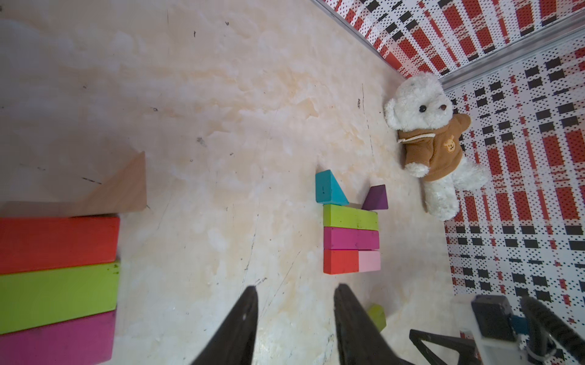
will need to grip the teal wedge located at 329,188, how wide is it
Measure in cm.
3.6
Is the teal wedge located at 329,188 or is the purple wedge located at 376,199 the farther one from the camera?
purple wedge
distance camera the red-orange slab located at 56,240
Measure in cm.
12.9
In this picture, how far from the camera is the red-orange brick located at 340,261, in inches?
11.2
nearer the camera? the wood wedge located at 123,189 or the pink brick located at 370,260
wood wedge
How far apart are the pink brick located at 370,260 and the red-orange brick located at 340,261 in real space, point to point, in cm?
7.3
